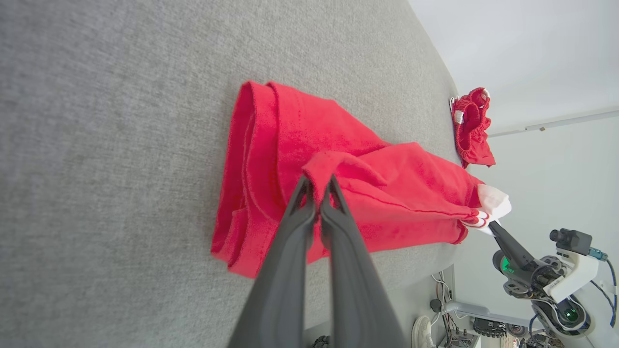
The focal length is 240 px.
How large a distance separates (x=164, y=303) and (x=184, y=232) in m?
0.033

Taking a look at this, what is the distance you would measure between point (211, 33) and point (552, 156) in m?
1.481

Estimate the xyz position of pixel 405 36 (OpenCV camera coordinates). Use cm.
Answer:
(13.1, -17.6, 31.2)

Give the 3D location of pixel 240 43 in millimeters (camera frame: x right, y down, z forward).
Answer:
(-37, -67, 125)

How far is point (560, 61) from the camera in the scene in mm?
694

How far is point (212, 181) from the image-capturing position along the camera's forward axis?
0.374ft

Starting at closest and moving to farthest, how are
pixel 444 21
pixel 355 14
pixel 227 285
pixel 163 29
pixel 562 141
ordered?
pixel 163 29 < pixel 227 285 < pixel 355 14 < pixel 444 21 < pixel 562 141

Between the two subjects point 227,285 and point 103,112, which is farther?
point 227,285

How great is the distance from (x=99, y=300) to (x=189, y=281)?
0.034 meters

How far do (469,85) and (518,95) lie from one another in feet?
0.737

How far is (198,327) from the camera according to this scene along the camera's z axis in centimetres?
11.8

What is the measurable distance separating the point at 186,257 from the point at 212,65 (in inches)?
3.65

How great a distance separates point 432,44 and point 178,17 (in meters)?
0.481

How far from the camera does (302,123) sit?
121mm

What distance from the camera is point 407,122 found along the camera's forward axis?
0.275m

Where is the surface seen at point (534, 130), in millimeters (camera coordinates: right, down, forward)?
(1093, -177, 1097)

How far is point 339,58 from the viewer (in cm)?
18.8

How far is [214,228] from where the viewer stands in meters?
0.116

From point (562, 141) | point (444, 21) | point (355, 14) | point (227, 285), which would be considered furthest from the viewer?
point (562, 141)

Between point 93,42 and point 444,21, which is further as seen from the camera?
point 444,21

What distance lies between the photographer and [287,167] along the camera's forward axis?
0.118m

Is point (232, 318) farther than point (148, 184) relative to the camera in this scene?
Yes

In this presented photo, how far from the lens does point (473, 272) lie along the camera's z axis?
116.1 cm
